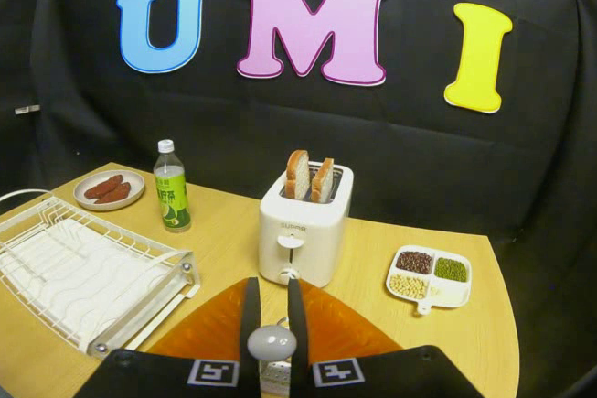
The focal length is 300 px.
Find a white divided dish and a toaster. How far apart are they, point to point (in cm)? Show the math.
White divided dish: pixel (434, 291), depth ≈ 39.1 cm
Toaster: pixel (300, 242), depth ≈ 38.1 cm
Gap across the image ≈ 25.1 cm
Depth gap = 39.1 − 38.1 = 1.0 cm
Total distance = √(gap across the image² + depth gap²) = √(25.1² + 1.0²) = 25.1 cm
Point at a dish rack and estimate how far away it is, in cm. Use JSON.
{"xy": [101, 282], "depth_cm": 39.4}
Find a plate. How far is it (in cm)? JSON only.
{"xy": [101, 177], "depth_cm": 73.5}
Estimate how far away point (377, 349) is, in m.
0.073
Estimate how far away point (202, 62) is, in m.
0.692
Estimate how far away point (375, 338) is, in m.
0.081
